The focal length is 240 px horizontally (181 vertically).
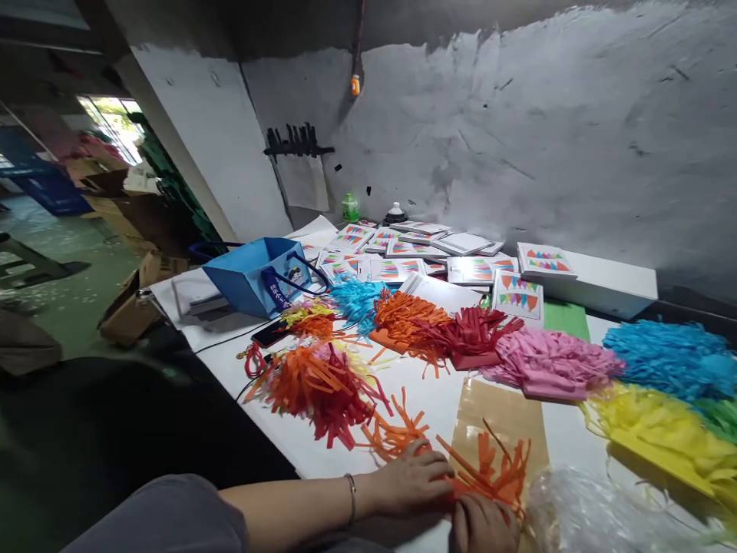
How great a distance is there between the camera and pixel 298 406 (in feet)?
1.794

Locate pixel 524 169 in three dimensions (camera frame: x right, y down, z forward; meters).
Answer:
(0.549, -0.501, 0.822)

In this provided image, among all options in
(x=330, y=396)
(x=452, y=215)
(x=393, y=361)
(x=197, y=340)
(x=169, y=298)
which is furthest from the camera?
(x=452, y=215)

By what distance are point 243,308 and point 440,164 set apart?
3.487 ft

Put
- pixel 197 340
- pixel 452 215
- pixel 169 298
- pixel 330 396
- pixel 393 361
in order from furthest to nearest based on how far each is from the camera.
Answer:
1. pixel 452 215
2. pixel 169 298
3. pixel 197 340
4. pixel 393 361
5. pixel 330 396

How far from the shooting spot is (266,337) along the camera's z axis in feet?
2.412

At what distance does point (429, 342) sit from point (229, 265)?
25.49 inches

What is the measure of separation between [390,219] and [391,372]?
955 millimetres

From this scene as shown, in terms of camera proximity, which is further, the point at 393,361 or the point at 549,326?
the point at 549,326

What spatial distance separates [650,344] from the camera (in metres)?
0.597

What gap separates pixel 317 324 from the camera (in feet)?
2.336

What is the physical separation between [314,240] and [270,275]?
0.539 m

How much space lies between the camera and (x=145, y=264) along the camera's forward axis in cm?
193.4

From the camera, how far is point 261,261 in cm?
84.0

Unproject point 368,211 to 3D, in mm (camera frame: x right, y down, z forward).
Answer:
(5, -511, 1445)

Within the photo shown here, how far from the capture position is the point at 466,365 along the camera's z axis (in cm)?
61.8

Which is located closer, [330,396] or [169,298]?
[330,396]

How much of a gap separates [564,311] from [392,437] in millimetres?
724

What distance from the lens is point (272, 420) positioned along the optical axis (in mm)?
538

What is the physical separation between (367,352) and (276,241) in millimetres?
584

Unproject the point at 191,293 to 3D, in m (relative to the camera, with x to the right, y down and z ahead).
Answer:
(-0.633, 0.078, 0.907)

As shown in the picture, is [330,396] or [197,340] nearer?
[330,396]

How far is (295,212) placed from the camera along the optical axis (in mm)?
1924
